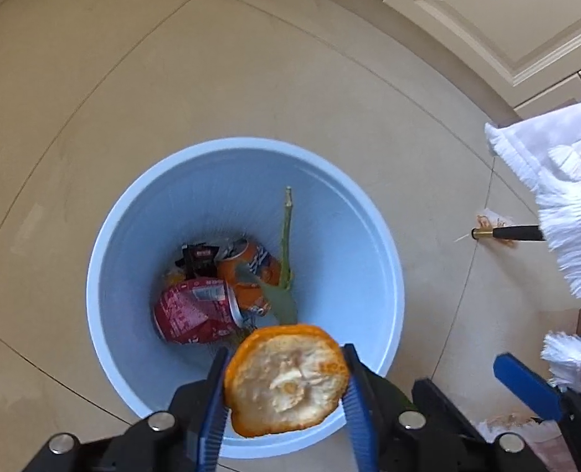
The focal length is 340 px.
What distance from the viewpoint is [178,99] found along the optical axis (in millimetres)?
519

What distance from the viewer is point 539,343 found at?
26.53 inches

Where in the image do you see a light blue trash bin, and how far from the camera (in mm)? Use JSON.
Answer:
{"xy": [335, 243], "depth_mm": 332}

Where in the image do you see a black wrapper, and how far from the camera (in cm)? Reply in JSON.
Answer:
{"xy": [198, 254], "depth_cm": 43.8}

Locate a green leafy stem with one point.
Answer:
(287, 243)

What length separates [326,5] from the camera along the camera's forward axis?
671 mm

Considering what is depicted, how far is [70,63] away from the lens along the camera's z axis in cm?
47.3

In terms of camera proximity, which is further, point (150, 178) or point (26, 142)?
point (26, 142)

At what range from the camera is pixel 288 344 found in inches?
4.15

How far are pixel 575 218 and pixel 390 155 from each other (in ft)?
1.689

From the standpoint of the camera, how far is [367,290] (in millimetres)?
300

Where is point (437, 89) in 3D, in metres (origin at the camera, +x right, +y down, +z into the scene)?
(0.351, -0.359, 0.714)

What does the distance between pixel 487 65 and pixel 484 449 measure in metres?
0.816

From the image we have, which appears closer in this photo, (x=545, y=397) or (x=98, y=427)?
(x=545, y=397)

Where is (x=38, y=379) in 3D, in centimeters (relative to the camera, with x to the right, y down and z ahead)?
(-37.0, 19.9, 36.5)

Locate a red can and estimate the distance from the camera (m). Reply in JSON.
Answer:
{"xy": [193, 311], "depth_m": 0.386}

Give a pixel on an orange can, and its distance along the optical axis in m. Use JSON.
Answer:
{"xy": [230, 266], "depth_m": 0.442}

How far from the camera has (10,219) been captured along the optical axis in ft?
1.306

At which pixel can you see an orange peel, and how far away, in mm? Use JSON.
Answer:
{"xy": [287, 379], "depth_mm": 101}

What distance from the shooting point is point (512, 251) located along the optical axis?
26.96 inches

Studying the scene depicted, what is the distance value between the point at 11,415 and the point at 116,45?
66.0 cm

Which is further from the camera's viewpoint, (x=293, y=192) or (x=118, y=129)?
(x=118, y=129)

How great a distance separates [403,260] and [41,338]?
1.972ft
